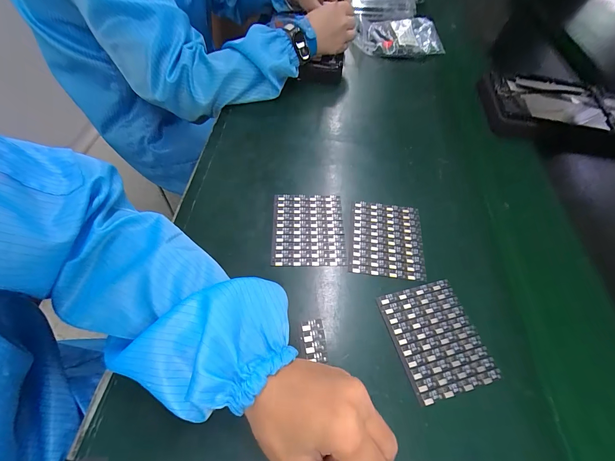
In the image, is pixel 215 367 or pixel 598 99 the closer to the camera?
pixel 215 367

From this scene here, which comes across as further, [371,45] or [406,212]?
[371,45]

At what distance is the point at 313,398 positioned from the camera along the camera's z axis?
0.187m

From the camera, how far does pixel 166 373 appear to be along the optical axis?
0.214m

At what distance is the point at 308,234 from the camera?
1.102 ft

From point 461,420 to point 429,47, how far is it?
658 mm

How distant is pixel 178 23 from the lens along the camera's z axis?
401mm

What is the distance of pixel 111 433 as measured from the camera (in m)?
0.229

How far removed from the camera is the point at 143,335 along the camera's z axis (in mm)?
211

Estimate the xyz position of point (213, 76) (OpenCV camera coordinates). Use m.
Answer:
(-0.139, -0.229, 0.427)

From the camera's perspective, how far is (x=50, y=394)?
27.7cm

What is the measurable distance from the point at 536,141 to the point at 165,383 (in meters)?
0.613

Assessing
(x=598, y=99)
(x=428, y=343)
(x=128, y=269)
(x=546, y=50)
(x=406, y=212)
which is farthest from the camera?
(x=546, y=50)

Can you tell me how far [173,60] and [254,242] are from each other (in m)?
0.298

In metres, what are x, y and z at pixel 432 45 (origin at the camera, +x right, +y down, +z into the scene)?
(0.259, -0.382, 0.594)

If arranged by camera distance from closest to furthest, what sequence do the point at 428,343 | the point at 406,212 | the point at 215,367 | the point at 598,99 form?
1. the point at 215,367
2. the point at 428,343
3. the point at 406,212
4. the point at 598,99

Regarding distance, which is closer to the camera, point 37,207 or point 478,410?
point 37,207

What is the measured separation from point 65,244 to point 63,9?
0.489 metres

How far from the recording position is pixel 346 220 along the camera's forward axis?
35.1cm

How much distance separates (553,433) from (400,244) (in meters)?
0.206

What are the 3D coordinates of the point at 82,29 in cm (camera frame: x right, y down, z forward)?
(-36.9, -33.0, 47.2)

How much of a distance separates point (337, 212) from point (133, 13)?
1.195 ft

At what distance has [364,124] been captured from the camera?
0.484m
